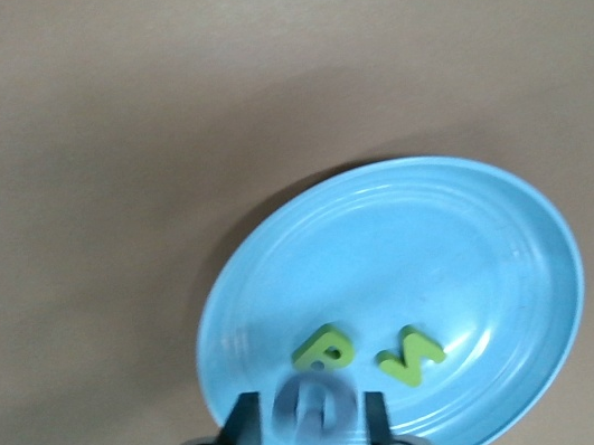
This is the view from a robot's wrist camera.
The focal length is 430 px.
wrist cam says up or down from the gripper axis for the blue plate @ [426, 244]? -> up
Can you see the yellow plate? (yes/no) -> no
